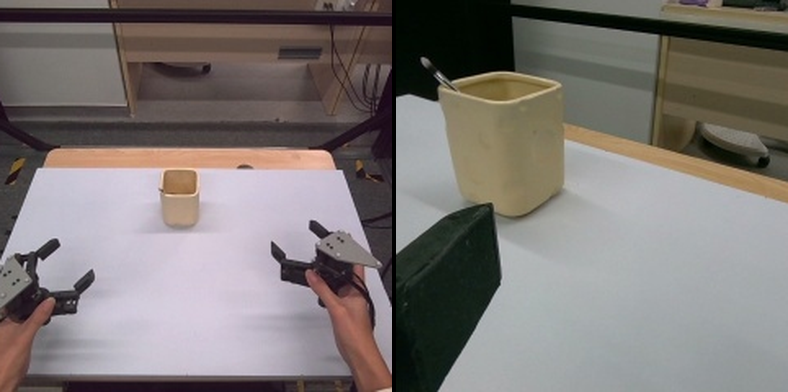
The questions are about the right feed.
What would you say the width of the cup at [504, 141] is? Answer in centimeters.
Maybe 9.6 cm.
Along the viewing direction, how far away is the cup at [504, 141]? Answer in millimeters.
The camera is 272 mm from the cup at [504, 141].
